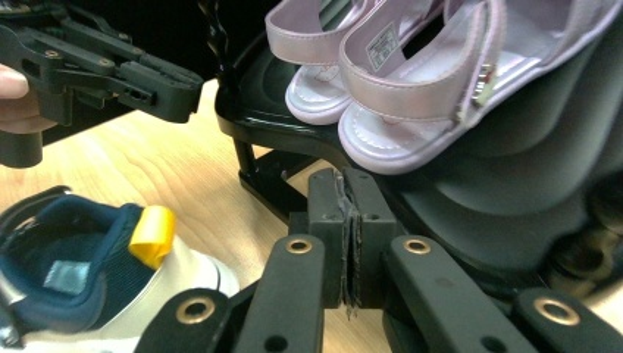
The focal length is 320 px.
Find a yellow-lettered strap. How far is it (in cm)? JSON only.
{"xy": [150, 246], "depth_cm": 15.5}
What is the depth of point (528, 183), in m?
0.144
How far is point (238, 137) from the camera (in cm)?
23.2
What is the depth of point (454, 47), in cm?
16.6
